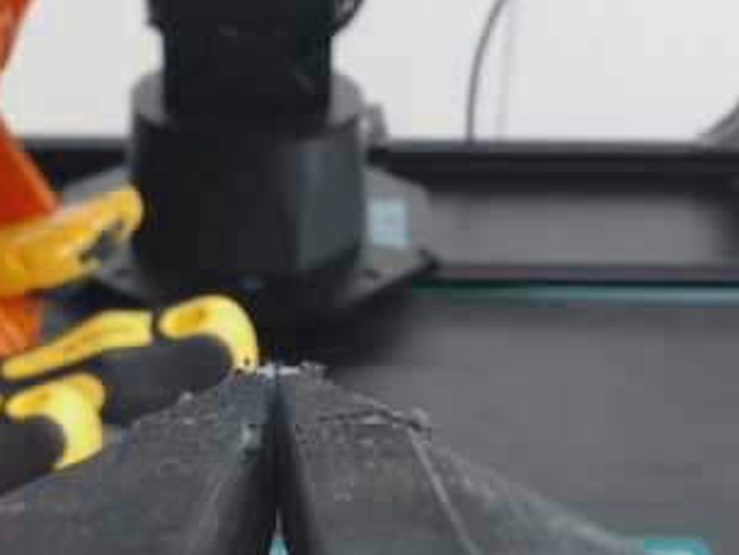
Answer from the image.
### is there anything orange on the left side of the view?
yes, there's something orange at the left edge.

### Let me know the depth of the spot located at 71,401. Give it in m.
0.386

### The point at 565,202 from the point at 723,54, distance? Give it in m.
1.640

### Figure out whether the point at 597,83 or the point at 345,292 is nearer the camera.
point at 345,292

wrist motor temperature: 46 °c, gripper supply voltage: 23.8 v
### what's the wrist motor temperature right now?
the wrist motor is at 46 °c.

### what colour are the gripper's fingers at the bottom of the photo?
they're dark grey, with some pale scuffs.

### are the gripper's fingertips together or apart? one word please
together

### I want to know how far the point at 723,54 is from the camera. Give it in m.
2.627

